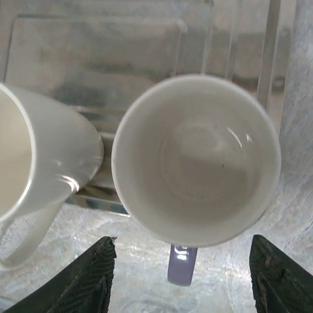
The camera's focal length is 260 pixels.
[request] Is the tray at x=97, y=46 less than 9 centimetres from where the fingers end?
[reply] no
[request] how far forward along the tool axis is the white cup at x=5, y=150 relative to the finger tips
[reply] about 9.9 centimetres
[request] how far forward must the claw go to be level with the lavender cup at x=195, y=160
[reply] about 12.2 centimetres
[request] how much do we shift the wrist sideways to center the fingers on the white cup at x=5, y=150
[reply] left: 13.1 centimetres
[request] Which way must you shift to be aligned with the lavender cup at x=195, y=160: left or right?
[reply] right
